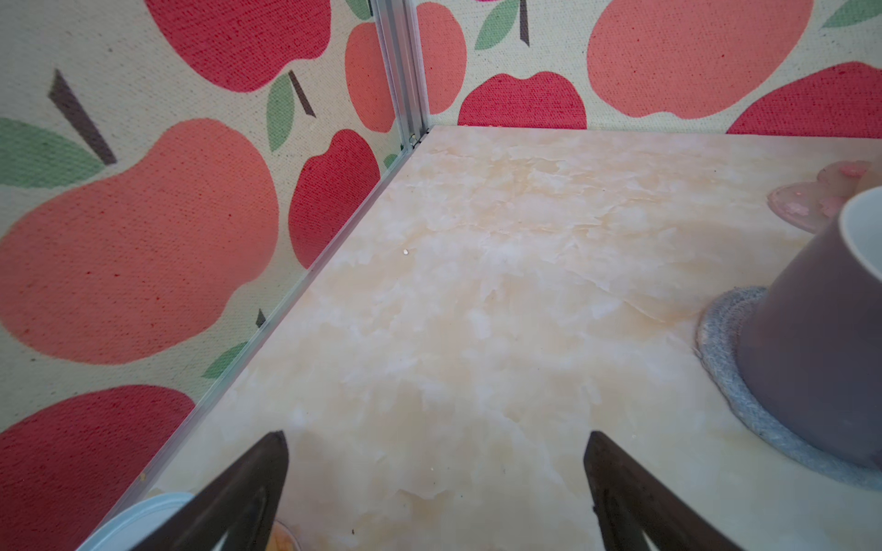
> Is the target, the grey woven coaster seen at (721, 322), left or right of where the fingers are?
right
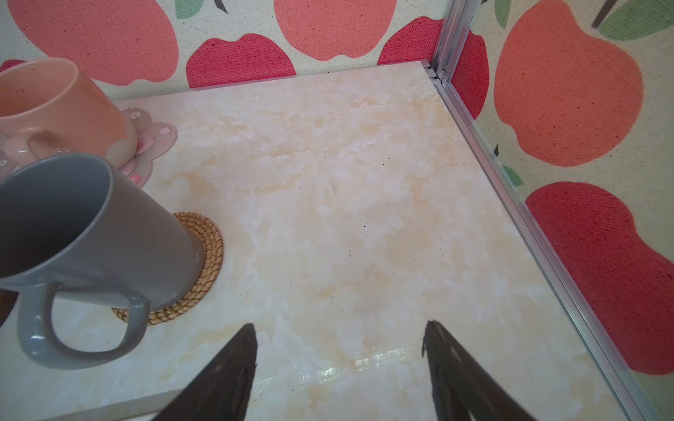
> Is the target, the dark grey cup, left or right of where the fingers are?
left
